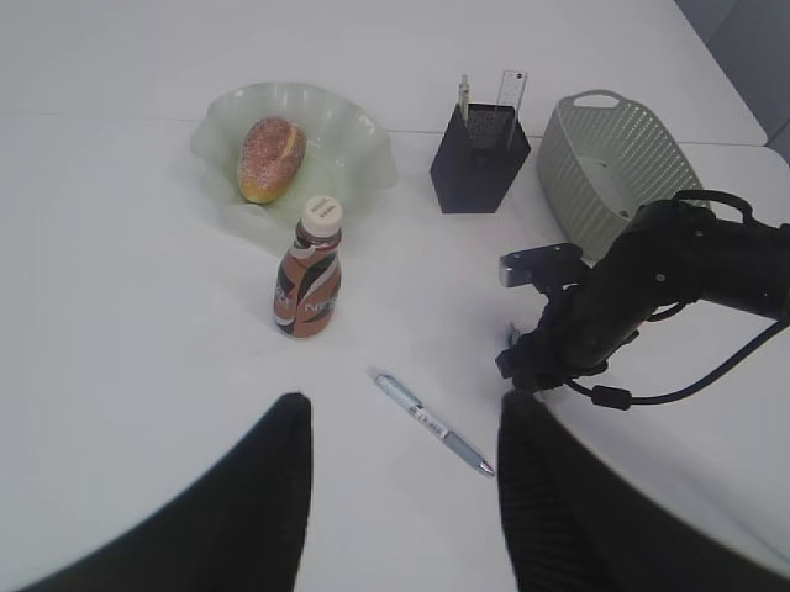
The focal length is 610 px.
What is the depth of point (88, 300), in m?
0.562
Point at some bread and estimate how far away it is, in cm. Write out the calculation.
Position in the image: (273, 151)
Edges: (248, 200), (287, 123)
Apparent span = √((287 − 248)² + (200 − 123)²) = 86 px
Physical span ≈ 9.5 cm
Depth = focal length × physical span / apparent span = 610 × 9.5 / 86 = 67.4 cm
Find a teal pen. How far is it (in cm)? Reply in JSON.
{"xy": [388, 382], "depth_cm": 57.7}
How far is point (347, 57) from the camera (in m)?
0.848
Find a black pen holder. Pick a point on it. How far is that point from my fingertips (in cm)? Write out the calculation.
Where the fingertips would meet: pixel (407, 436), depth ≈ 12.0 cm
Black pen holder: pixel (482, 154), depth ≈ 64.9 cm
Forward = object depth − fingertip depth = 64.9 − 12.0 = 52.9 cm
Right of the fingertips ≈ 9.0 cm
Down from the fingertips ≈ -16.2 cm
Straight-line distance = √(forward² + right² + down²) = √(52.9² + 9.0² + (-16.2)²) = 56.1 cm
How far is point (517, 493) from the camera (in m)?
0.105
